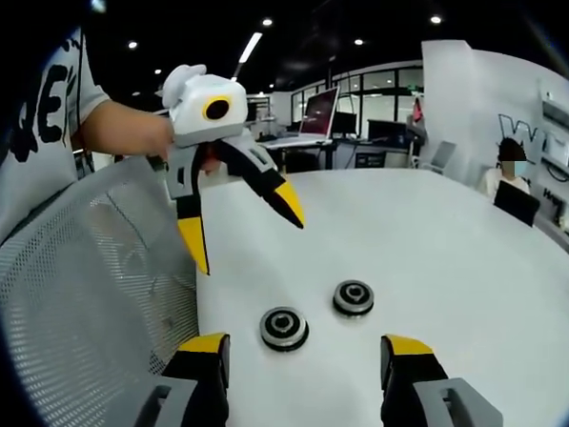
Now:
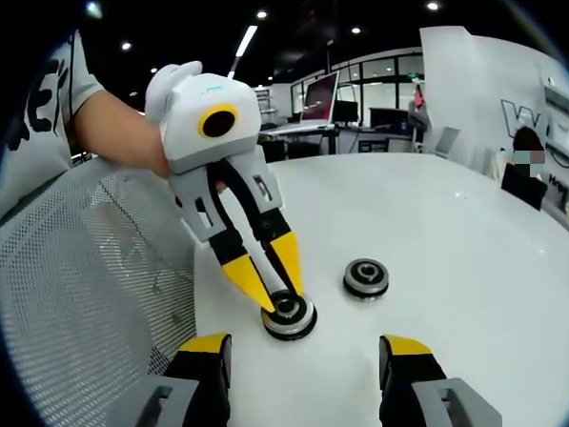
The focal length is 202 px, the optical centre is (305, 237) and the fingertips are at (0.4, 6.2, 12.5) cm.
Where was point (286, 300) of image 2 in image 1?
[282, 317]
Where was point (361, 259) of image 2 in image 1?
[349, 281]
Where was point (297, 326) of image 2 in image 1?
[291, 339]
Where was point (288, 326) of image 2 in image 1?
[283, 339]
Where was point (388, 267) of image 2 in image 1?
[373, 288]
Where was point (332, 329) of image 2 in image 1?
[323, 342]
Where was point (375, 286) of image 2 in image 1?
[361, 306]
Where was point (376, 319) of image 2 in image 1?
[362, 335]
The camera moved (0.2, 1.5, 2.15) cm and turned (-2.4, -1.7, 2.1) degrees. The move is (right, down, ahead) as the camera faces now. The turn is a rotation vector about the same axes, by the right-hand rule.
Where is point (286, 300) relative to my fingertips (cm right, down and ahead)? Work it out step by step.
In image 1: (282, 317)
Lens distortion: small
Without the rotation = (282, 317) rotated by (2.4, 1.7, -2.1) degrees = (291, 308)
Disparity in y = 308 - 300 = 8 px, too small to triangulate
Depth ≈ 15.5 cm
Right of the camera ≈ -1.5 cm
Down from the camera ≈ 5.1 cm
From the fingertips = (right, down, depth) - fingertips = (-1.5, 5.1, 15.5) - (0.4, 6.2, 12.5) = (-1.9, -1.1, 3.0) cm
Between the fingers? no
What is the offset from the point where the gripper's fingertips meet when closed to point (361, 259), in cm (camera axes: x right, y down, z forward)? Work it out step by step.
In image 1: (349, 281)
Lens distortion: small
Without the rotation = (349, 281) rotated by (2.4, 1.7, -2.1) degrees = (356, 271)
Disparity in y = 271 - 259 = 12 px
Pixels from centre = 271 - 237 = 34 px
Depth = (focal length · move down - pixels from centre · move ahead) / disparity = (202 · 1.5 - 34 · 2.15) / 12 = (303 - 73.1) / 12 = 229.9 / 12 = 19.2 cm
Right of the camera ≈ 5.5 cm
Down from the camera ≈ 2.2 cm
From the fingertips = (right, down, depth) - fingertips = (5.5, 2.2, 19.2) - (0.4, 6.2, 12.5) = (5.1, -4.0, 6.7) cm
Between the fingers? no
